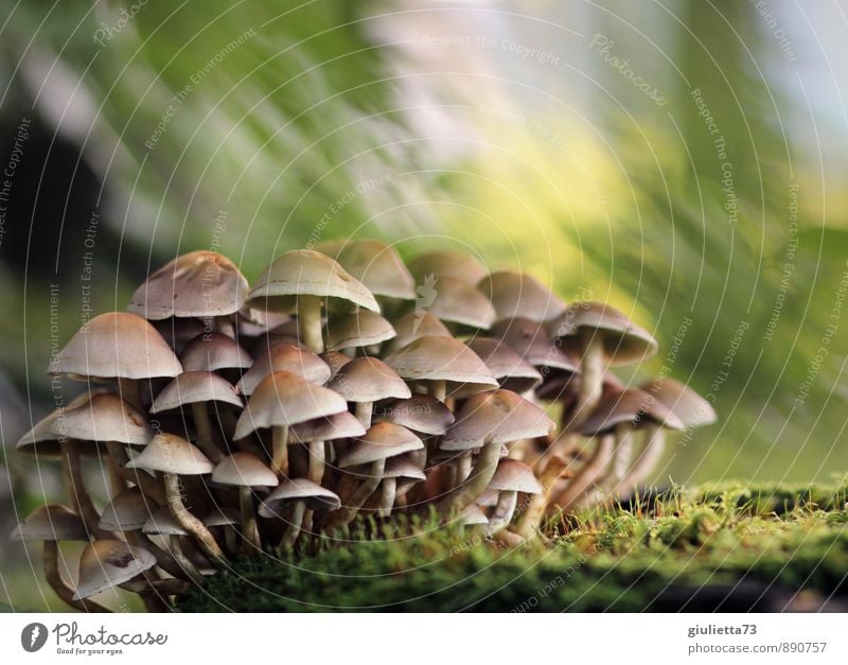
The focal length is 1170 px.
Q: In this image, is the mushroom at pixel (308, 291) narrower than 0.9 in?
A: No
Q: Longest side of the mushroom stem at pixel (191, 520) — how long? Roughly is fine.
A: 1 in
Q: What's the distance from my viewpoint to the mushroom at pixel (308, 291)? Roughly is fine.
A: 12 in
